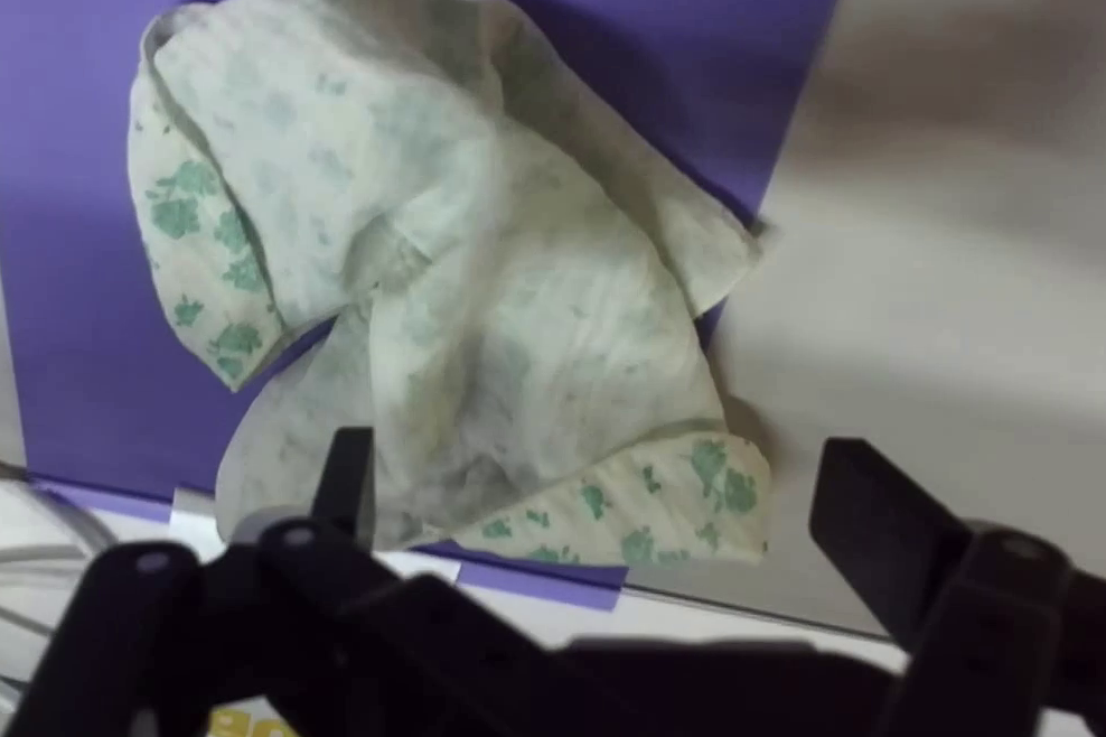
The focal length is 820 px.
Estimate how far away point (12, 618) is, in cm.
40.5
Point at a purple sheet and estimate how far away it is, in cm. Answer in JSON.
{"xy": [687, 37], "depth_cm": 24.3}
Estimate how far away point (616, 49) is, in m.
0.247
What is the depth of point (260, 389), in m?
0.320
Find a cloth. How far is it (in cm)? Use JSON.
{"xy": [393, 180], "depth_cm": 21.4}
